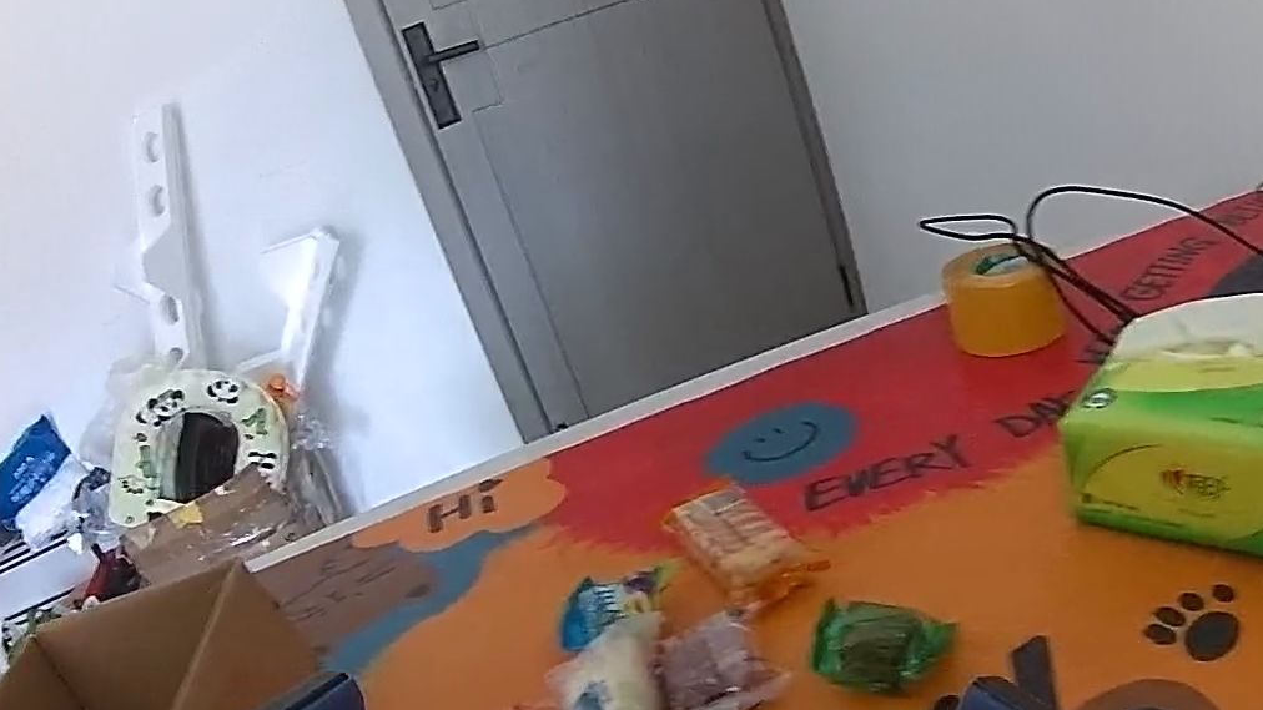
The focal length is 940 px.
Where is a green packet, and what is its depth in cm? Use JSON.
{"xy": [868, 645], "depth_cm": 34.5}
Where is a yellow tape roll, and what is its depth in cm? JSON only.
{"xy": [1000, 296], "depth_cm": 55.5}
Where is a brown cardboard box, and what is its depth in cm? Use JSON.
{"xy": [84, 695], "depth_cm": 44.4}
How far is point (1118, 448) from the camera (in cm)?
36.5
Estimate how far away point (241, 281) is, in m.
1.906
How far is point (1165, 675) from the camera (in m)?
0.312
